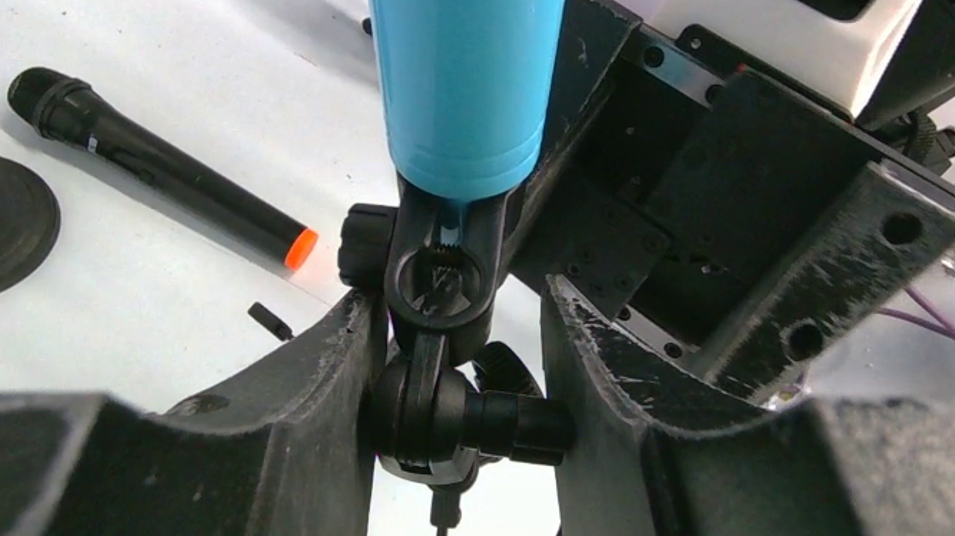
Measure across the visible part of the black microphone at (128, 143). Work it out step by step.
Physical size ≈ 24.1 cm
Edges: (13, 82), (314, 243)
Apparent size = sqrt((314 - 13)^2 + (243 - 82)^2) = 341 px
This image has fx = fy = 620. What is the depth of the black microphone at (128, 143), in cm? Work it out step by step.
Depth = focal length * physical size / apparent size = 620 * 24.1 / 341 = 43.8 cm
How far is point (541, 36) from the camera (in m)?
0.100
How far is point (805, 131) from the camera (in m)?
0.146
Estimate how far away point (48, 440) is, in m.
0.033
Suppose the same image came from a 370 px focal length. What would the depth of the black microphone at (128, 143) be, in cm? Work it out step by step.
Depth = focal length * physical size / apparent size = 370 * 24.1 / 341 = 26.1 cm
